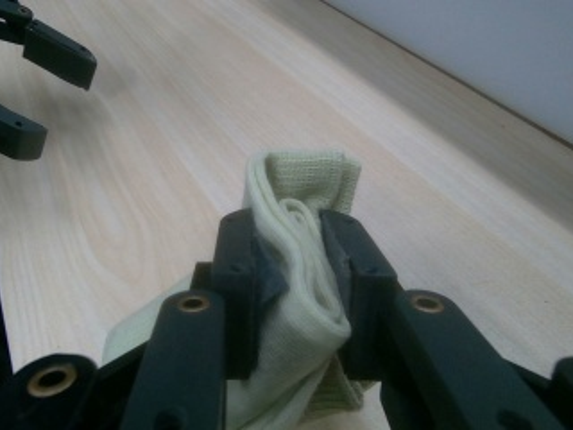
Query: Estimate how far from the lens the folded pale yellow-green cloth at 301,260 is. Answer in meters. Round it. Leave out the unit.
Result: 0.08
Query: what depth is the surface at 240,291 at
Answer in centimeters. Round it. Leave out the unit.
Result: 7
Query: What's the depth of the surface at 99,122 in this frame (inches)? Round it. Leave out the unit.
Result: 9
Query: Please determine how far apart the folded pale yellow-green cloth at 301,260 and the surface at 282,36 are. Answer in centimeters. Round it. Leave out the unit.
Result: 21
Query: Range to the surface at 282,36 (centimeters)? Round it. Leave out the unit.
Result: 25
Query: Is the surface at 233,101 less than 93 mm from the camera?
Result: no
